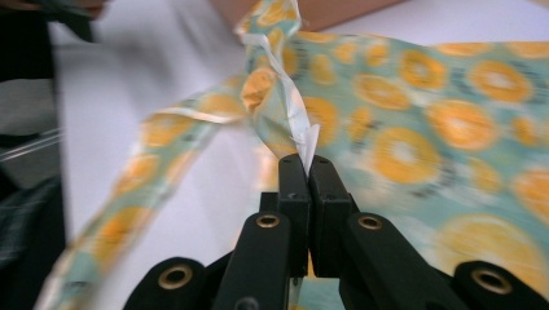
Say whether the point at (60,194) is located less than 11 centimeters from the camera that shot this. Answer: No
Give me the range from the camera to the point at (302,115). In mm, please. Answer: Approx. 119 millimeters
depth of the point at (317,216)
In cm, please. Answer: Approx. 7.7 centimeters
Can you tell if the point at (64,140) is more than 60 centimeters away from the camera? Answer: No
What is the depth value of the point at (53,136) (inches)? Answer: Approx. 44.0 inches
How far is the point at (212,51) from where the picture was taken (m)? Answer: Approx. 0.306 meters
